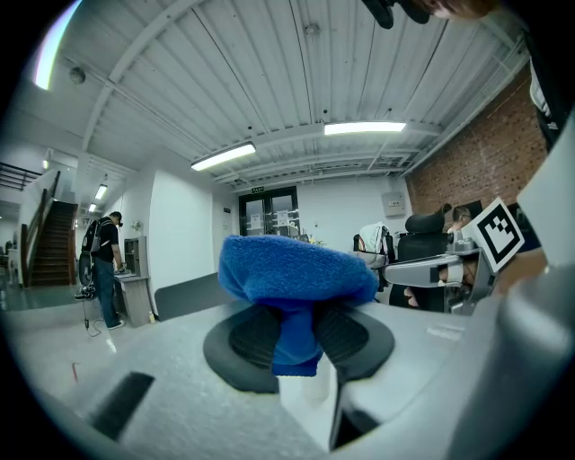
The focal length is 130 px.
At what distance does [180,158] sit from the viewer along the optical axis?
2.02 meters

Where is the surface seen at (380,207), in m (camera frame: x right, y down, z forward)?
(2.386, -0.556, 3.286)

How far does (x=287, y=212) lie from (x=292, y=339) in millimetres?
3898

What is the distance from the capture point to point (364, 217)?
3.37 metres

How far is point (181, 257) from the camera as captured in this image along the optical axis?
2.00 m

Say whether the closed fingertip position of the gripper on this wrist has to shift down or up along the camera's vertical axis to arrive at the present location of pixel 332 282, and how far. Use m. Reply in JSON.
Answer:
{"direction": "up", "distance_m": 0.023}

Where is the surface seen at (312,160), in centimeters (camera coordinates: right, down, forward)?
(42.4, -142.2, 268.5)

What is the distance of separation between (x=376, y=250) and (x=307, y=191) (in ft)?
8.57

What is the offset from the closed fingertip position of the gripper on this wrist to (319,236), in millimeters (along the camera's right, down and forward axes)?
(724, 191, 3485)

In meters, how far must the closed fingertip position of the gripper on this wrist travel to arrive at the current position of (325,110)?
2.34

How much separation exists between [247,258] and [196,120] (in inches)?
97.72

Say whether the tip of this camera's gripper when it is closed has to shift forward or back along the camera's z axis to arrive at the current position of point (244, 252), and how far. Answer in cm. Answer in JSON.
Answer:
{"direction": "back", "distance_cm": 3.8}

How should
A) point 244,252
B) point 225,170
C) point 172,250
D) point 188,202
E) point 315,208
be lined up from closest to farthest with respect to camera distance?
point 244,252 < point 172,250 < point 188,202 < point 225,170 < point 315,208

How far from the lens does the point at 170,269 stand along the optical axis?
1.75 meters

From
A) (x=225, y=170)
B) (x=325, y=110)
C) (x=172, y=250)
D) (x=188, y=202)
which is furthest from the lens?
(x=225, y=170)

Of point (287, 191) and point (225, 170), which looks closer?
point (225, 170)

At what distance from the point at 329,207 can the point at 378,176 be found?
172.9 centimetres

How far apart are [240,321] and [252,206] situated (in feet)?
14.09

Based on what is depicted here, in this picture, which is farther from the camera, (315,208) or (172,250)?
(315,208)

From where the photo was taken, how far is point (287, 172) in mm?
3484

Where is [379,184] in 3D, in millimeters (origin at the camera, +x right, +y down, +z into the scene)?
(2440, -1203, 3331)

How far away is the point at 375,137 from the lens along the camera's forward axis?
2113mm

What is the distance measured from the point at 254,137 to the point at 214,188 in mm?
1706

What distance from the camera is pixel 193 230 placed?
2331 mm

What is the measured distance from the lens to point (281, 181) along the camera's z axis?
3.51 m

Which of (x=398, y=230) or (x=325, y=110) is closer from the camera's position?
(x=325, y=110)

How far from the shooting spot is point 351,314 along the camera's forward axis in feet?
0.22
